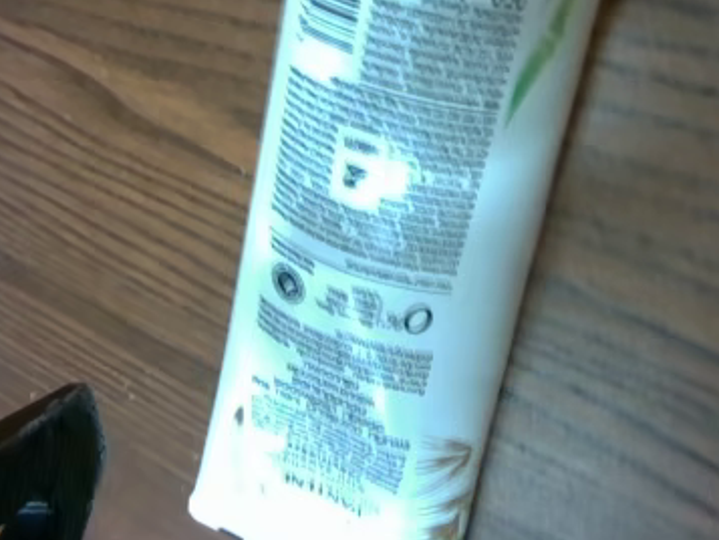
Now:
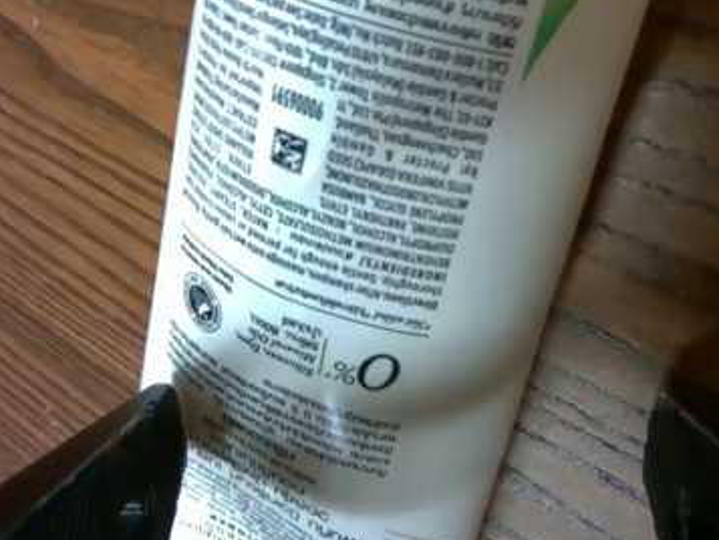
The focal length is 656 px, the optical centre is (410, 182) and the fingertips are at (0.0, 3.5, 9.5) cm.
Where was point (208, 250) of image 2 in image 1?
[294, 247]
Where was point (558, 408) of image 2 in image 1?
[539, 343]
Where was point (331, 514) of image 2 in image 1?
[386, 427]
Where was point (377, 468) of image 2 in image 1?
[418, 389]
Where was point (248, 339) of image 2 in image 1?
[326, 306]
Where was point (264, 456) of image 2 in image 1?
[336, 389]
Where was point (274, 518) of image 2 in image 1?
[341, 437]
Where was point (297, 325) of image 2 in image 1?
[362, 293]
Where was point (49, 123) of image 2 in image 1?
[119, 153]
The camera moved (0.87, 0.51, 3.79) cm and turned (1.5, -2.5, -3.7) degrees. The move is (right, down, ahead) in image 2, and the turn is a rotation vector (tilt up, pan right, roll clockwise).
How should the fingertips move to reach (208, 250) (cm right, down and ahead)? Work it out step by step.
Same point in image 1: (294, 247)
Lens distortion: small
With the camera's turn undone = (294, 247) rotated by (-1.5, 2.5, 3.7) degrees = (319, 257)
Parallax in x = 319 − 208 = 111 px
Pixels from centre = 319 − 410 = -91 px
Depth = (focal length × move right − pixels from centre × move ahead) / parallax = (656 × 0.87 − (-91) × 3.79) / 111 = (570.72 − (-344.89)) / 111 = 915.61 / 111 = 8.2 cm
Right of the camera = (x − centre x) × depth / focal length = (208 − 410) × 8.2 / 656 = -2.5 cm
Down from the camera = (y − centre y) × depth / focal length = (250 − 182) × 8.2 / 656 = 0.8 cm
Offset = (right, down, depth) − fingertips = (-2.5, 0.8, 8.2) − (0.0, 3.5, 9.5) = (-2.5, -2.7, -1.3) cm
Between the fingers? no
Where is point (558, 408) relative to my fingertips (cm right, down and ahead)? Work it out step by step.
Same point in image 1: (539, 343)
Lens distortion: small
With the camera's turn undone = (539, 343) rotated by (-1.5, 2.5, 3.7) degrees = (559, 372)
Parallax in y = 372 − 408 = -36 px
Pixels from centre = 372 − 182 = 190 px
Depth = (focal length × move down − pixels from centre × move ahead) / parallax = (656 × 0.51 − 190 × 3.79) / (-36) = (334.56 − 720.1) / (-36) = -385.54 / (-36) = 10.7 cm
Right of the camera = (x − centre x) × depth / focal length = (558 − 410) × 10.7 / 656 = 2.4 cm
Down from the camera = (y − centre y) × depth / focal length = (408 − 182) × 10.7 / 656 = 3.7 cm
Offset = (right, down, depth) − fingertips = (2.4, 3.7, 10.7) − (0.0, 3.5, 9.5) = (2.4, 0.2, 1.2) cm
Between the fingers? maybe
